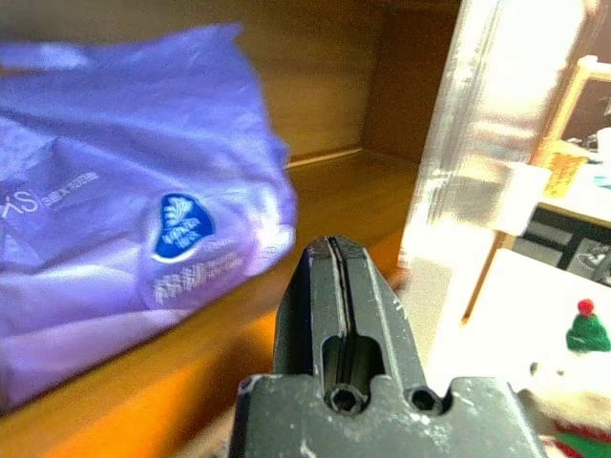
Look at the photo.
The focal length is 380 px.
### What's the depth to the point at (301, 325)? Answer in inches. A rough figure will do.
Roughly 3 in.

### What's the depth to the point at (368, 281)? Answer in inches. A rough figure will do.
Roughly 3 in.

### What's the depth to the point at (347, 330)? Answer in inches. A rough figure will do.
Roughly 3 in.

### What's the depth to the point at (343, 261)? Answer in inches. A rough figure will do.
Roughly 3 in.

### What's the depth to the point at (301, 291)? Answer in inches. A rough figure will do.
Roughly 3 in.

### What's the depth to the point at (147, 296)? Answer in inches. A rough figure will do.
Roughly 4 in.

### Where along the depth axis is the point at (158, 415), counting from the camera? Answer in inches. A rough figure will do.
Roughly 4 in.

### what is distance between the point at (158, 415) and the point at (301, 325)
Answer in inches. A rough figure will do.
Roughly 2 in.

